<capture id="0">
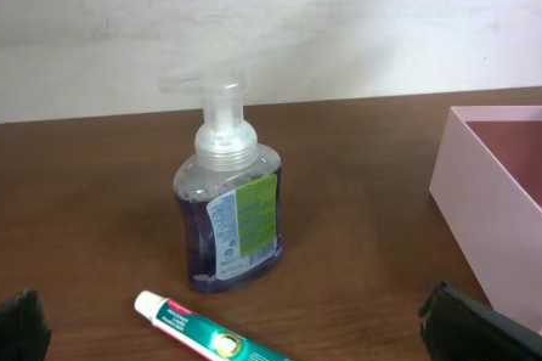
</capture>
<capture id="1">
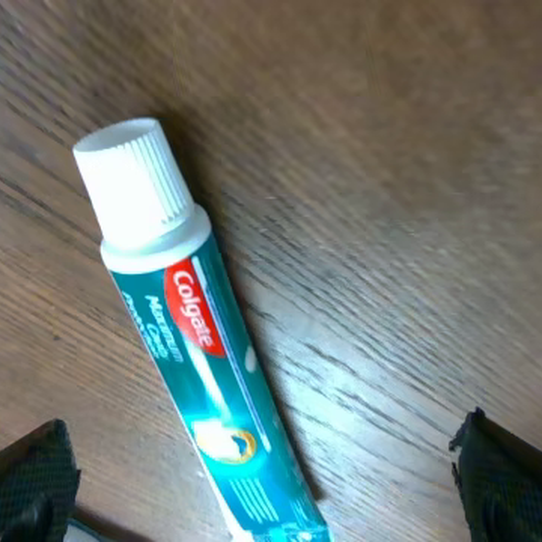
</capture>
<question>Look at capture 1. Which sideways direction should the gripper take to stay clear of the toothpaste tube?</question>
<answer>right</answer>
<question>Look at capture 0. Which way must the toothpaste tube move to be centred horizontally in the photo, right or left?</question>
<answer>right</answer>
